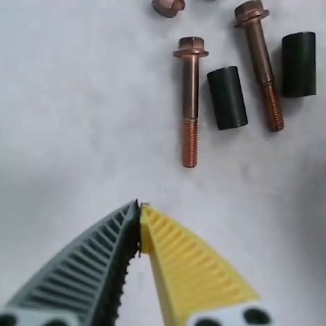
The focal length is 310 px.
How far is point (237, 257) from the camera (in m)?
0.20
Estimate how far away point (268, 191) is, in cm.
19.7
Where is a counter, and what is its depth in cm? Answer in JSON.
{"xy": [31, 99], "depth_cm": 20.2}
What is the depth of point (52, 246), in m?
0.21
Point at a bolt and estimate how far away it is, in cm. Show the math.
Pixel: (190, 99)
Opposite edges: (189, 37), (197, 145)
Apparent size = √((197 - 189)² + (145 - 37)²) = 108 px
Physical size ≈ 6.4 cm
Depth = focal length × physical size / apparent size = 310 × 6.4 / 108 = 18.4 cm
